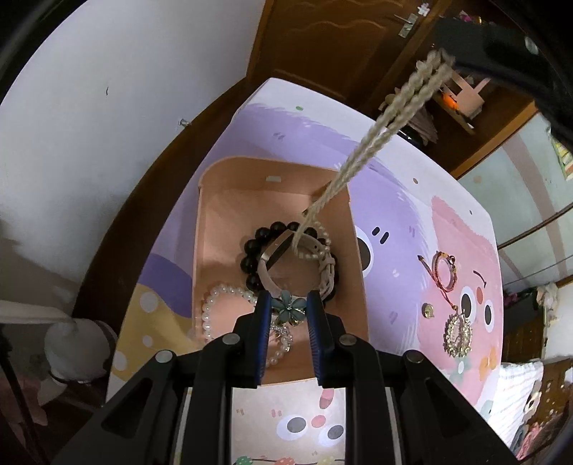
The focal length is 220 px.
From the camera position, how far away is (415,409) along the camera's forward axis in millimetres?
43

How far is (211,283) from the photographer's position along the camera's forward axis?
17.6 cm

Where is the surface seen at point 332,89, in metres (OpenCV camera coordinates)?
(0.323, -1.042, 1.205)

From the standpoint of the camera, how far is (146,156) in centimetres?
74.7

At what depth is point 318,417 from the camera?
0.518 feet

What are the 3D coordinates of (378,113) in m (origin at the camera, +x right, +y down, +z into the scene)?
(0.618, -0.853, 1.176)

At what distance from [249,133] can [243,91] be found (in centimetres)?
140.0

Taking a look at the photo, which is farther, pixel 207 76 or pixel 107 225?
pixel 207 76

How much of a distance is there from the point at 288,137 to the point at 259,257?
17.6 centimetres

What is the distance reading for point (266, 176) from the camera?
0.20m

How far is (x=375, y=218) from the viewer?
0.854 feet

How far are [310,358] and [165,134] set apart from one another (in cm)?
103.0

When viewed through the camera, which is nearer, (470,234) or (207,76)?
(470,234)

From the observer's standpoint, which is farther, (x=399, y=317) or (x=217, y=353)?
(x=399, y=317)

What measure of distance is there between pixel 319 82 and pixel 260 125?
4.390 ft

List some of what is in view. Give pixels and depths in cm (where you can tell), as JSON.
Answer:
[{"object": "peach tray", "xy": [215, 229], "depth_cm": 19.4}, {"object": "watch", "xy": [297, 265], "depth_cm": 20.3}, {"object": "teal flower brooch", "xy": [288, 308], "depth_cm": 12.9}, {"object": "black bead bracelet", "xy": [258, 243]}, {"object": "red cord bracelet", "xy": [444, 268]}, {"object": "beaded chain", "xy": [361, 157]}]

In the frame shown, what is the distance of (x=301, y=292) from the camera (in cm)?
19.5

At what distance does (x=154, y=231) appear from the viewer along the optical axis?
801 mm
